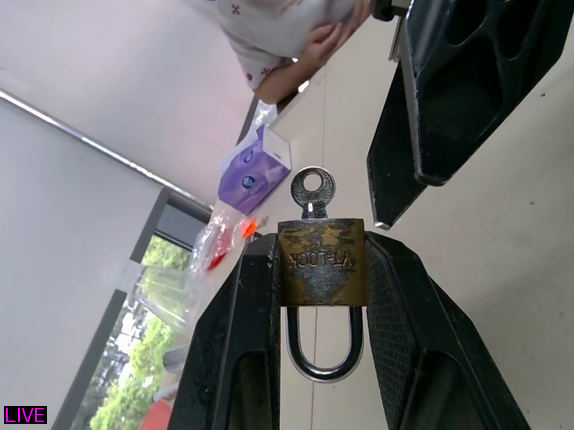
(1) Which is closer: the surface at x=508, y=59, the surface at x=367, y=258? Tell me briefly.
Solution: The surface at x=508, y=59.
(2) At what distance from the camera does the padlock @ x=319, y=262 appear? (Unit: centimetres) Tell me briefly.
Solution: About 9.3 cm.
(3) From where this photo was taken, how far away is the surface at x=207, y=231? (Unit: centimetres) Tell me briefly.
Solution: Somewhere near 74.5 cm.
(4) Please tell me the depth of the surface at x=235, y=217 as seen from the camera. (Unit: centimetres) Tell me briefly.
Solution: Maybe 64.2 cm.
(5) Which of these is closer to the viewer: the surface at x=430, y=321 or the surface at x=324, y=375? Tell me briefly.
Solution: The surface at x=430, y=321 is the nearer one.
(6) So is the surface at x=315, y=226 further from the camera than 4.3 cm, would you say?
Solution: yes
